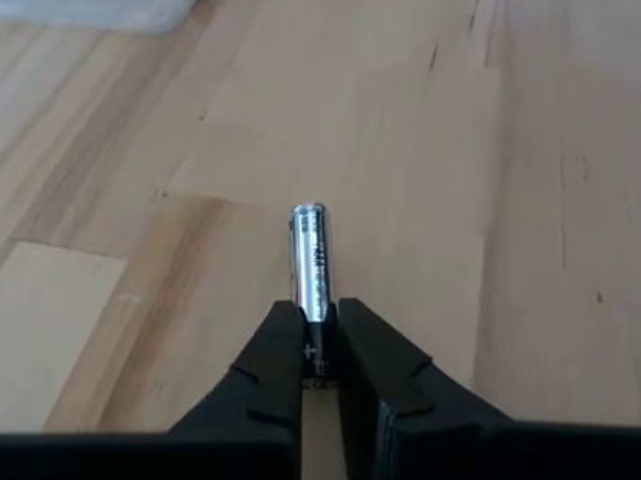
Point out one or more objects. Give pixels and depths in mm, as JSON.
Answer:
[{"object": "silvery battery", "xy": [311, 260], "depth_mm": 123}]

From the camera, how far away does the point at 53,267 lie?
0.466 ft

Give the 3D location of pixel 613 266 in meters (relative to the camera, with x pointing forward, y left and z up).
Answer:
(0.127, -0.069, -0.006)

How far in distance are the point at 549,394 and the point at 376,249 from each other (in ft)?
0.168

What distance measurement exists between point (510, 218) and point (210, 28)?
14.8cm

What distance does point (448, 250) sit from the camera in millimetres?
134

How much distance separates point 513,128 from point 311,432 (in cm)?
10.7

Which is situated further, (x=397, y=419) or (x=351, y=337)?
(x=351, y=337)

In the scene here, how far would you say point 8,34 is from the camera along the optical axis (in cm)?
23.0

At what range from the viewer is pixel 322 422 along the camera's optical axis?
109mm

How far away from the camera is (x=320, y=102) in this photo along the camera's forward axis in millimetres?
173

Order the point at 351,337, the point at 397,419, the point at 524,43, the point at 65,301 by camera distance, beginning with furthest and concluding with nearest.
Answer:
the point at 524,43 > the point at 65,301 > the point at 351,337 > the point at 397,419

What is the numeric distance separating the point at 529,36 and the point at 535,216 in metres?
0.080

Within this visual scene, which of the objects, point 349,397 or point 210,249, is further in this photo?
point 210,249

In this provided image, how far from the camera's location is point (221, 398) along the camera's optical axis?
0.209 feet

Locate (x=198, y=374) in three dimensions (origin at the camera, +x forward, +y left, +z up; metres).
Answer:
(0.119, 0.030, -0.033)

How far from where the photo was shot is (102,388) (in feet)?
0.388

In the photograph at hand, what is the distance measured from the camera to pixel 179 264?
0.139 metres
